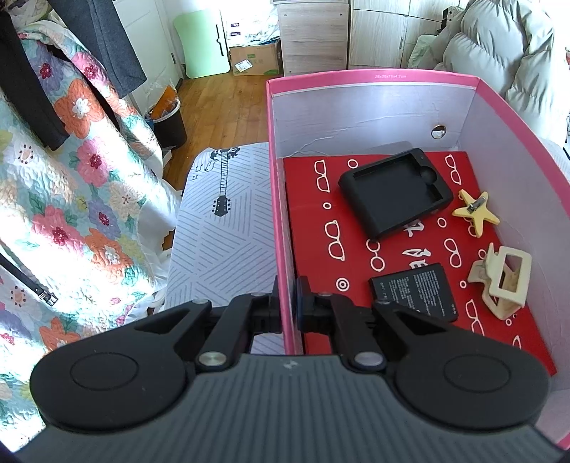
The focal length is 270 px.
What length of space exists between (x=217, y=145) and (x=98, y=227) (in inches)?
35.33

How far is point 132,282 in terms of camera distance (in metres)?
0.67

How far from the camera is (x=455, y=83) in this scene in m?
0.17

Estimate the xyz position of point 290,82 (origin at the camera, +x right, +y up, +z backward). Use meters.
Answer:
(0.004, 0.111, -0.177)

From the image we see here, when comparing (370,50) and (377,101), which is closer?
(377,101)

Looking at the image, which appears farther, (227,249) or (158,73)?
(158,73)

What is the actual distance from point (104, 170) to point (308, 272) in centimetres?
83.3

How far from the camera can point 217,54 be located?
1.71 m

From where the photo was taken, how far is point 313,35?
136.2 cm

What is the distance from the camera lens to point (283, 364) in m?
0.06

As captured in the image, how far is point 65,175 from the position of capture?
491 mm

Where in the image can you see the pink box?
(276, 199)

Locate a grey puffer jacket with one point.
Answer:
(513, 52)

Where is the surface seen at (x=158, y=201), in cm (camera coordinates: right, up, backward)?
(-48.0, 11.1, -92.5)

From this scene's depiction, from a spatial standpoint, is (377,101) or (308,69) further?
(308,69)

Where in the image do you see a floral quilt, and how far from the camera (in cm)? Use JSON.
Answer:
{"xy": [71, 185], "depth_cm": 51.3}

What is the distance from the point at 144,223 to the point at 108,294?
355mm

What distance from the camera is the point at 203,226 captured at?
248 mm

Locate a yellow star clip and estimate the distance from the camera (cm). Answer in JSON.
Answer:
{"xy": [476, 211], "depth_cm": 19.4}

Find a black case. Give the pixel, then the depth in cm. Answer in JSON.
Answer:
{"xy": [391, 194], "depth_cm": 19.8}

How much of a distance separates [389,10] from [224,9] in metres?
1.13

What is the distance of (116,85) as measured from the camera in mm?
496

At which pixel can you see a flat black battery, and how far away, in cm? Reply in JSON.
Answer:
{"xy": [415, 291], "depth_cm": 16.9}
